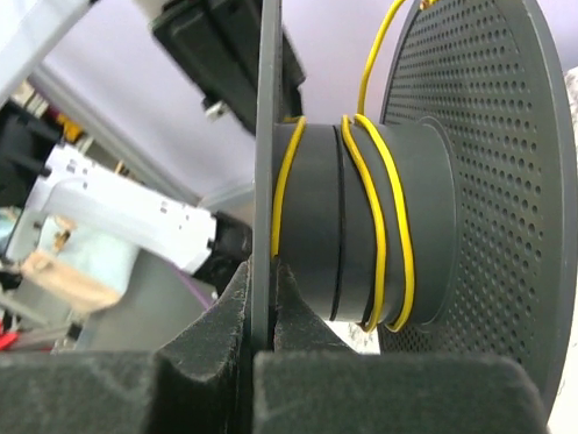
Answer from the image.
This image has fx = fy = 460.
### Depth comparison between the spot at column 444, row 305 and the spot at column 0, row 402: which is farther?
The spot at column 444, row 305

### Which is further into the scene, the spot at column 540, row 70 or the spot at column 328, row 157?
The spot at column 328, row 157

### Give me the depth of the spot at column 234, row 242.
0.549 meters

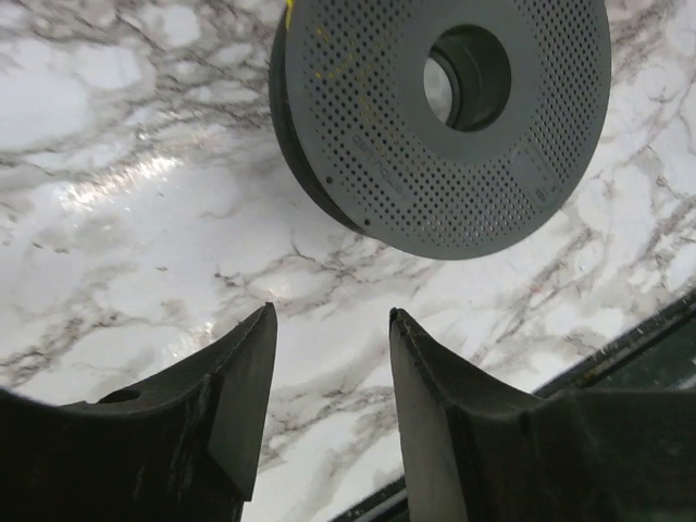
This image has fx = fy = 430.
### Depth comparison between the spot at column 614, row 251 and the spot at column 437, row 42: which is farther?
The spot at column 614, row 251

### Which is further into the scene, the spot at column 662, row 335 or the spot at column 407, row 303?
The spot at column 662, row 335

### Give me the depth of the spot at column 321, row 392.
0.313 meters

